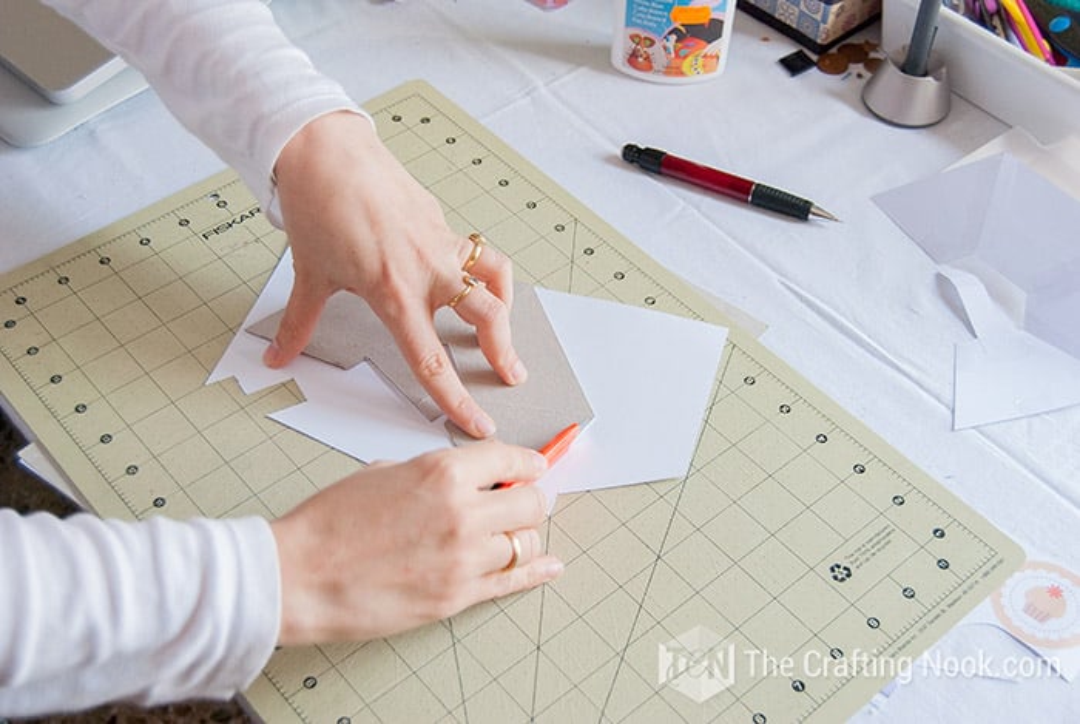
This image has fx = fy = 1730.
- physical length of the mechanical pencil at <724, 182>: 14 cm
- camera depth of the pen holder cup: 110 cm
- the pen holder cup grip opening: 6 cm
